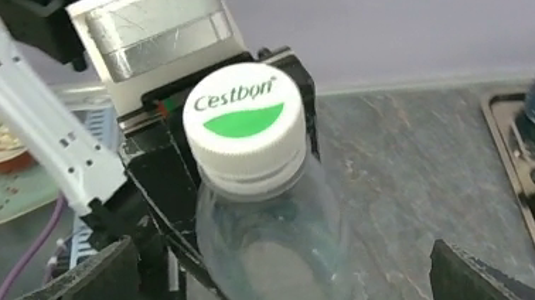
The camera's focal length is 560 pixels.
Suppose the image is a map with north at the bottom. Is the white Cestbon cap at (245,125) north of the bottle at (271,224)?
No.
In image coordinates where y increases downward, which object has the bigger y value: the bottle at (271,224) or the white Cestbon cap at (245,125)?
The bottle.
